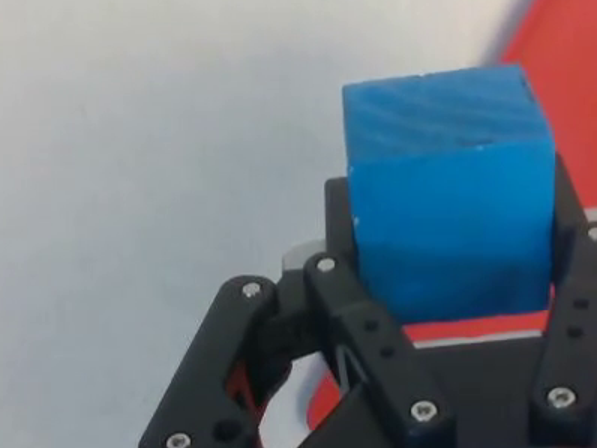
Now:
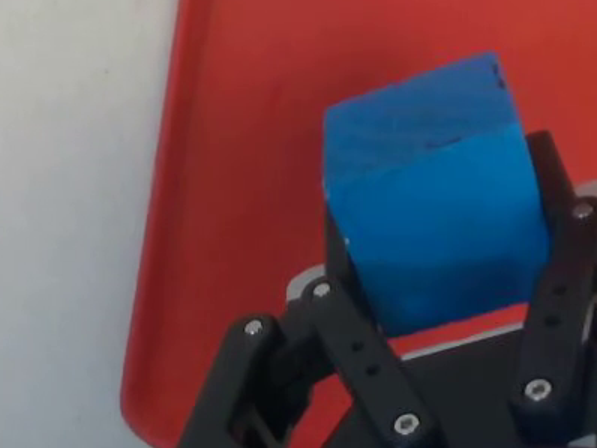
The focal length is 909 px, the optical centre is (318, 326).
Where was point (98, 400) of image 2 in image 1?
[279, 404]
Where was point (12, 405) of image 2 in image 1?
hidden
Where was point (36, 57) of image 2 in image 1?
[335, 114]
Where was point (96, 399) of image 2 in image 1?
[279, 402]
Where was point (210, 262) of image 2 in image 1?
hidden
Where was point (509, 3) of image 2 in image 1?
out of view
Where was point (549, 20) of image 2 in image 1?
out of view
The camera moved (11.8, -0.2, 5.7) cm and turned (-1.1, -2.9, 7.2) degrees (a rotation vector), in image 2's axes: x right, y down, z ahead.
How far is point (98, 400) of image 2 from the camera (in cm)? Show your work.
Same point in image 1: (279, 404)
Lens distortion: small
Corrected for the turn = (279, 404) rotated by (1.1, 2.9, -7.2) degrees = (334, 388)
Disparity in x = 334 - 98 = 236 px
Pixels from centre = 334 - 318 = 16 px
Depth = (focal length * move right - pixels from centre * move ahead) / disparity = (909 * 11.8 - 16 * 5.7) / 236 = (10726.2 - 91.2) / 236 = 10635 / 236 = 45.1 cm
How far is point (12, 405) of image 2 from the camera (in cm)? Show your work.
Same point in image 1: hidden, so can't triangulate
Depth by eye: about 45.8 cm
